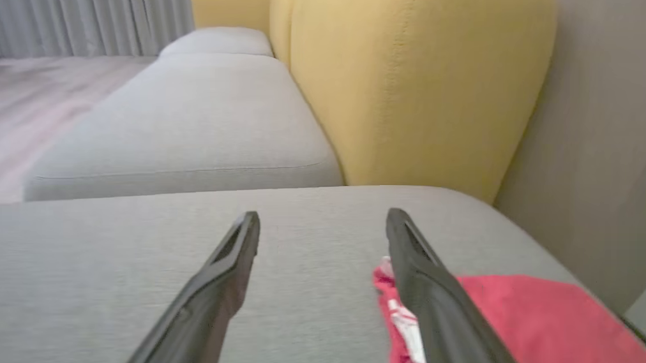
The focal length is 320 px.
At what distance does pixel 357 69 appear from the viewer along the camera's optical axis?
57.8cm

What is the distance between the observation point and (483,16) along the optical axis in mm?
462

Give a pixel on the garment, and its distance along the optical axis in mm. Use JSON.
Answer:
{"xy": [523, 323], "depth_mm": 224}

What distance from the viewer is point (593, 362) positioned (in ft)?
0.63

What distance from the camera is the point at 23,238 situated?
30.3 cm

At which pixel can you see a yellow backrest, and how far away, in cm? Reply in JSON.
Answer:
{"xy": [421, 67], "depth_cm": 48.0}

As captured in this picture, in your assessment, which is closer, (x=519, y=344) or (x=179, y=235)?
(x=519, y=344)

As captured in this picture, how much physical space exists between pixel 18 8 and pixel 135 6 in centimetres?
102.1

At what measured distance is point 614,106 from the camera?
0.46 m

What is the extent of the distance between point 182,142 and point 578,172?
68.0cm

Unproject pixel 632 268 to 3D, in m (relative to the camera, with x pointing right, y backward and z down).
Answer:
(0.476, -0.467, 0.133)

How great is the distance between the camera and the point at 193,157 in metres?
0.56

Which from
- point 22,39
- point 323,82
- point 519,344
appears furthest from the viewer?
point 22,39

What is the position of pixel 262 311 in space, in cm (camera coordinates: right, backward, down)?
(-4.8, -24.5, 10.3)

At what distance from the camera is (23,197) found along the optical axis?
0.51 meters

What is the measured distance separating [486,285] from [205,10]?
2941mm

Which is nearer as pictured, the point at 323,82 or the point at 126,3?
the point at 323,82

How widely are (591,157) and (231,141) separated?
60.5cm

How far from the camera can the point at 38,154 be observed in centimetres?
126.6
